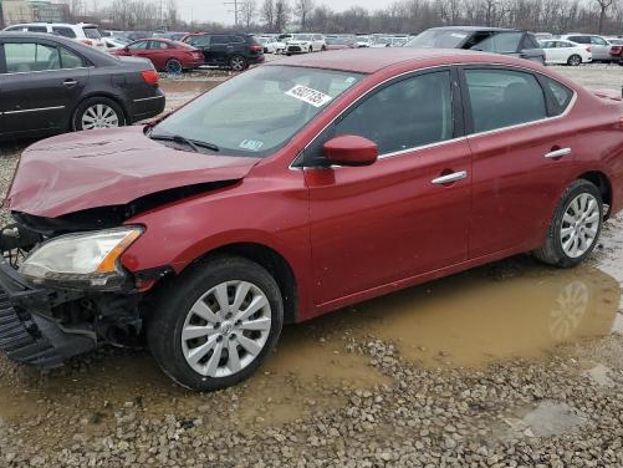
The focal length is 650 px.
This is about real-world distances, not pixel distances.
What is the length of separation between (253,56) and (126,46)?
4921 mm

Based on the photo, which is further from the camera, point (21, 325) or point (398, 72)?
point (398, 72)

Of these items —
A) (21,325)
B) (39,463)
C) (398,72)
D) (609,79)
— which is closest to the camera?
(39,463)

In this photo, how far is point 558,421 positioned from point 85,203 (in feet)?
8.05

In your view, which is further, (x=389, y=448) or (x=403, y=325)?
(x=403, y=325)

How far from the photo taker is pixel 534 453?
2918mm

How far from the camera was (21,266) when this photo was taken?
3.00 meters

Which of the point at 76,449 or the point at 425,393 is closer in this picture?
the point at 76,449

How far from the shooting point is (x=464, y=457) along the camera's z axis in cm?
289

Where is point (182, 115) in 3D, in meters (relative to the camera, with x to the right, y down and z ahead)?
(-0.88, -0.81, 4.40)

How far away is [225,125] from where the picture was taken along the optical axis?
13.1 feet

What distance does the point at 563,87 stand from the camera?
4.79 metres

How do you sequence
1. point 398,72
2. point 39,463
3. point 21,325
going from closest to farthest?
point 39,463 → point 21,325 → point 398,72

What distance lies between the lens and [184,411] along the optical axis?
312 centimetres

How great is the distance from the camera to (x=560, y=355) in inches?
150

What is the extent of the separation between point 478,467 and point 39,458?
1.86m

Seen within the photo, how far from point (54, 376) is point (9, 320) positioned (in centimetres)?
37

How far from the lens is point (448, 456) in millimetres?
2895

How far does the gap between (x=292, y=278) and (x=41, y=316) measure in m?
1.24

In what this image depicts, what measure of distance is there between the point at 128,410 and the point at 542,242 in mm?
3108

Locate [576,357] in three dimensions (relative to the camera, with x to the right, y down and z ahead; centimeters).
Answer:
(150, 70, 379)

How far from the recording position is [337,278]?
3585 mm

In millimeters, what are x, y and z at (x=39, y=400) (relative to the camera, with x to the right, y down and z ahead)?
(-1327, 809, 3156)
